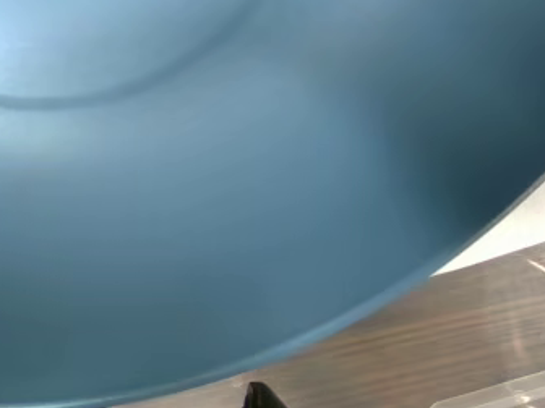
how far away is point <252, 248> from the camera in this shot
(in cm) No need to be exact.

Approximately 10 centimetres.

How far into the scene is point <292, 280>, counting from the camera? (in cm) No need to be exact.

Approximately 10 centimetres.

which one closer to camera, point <86, 204> or point <34, 331>?

Point <34, 331>.

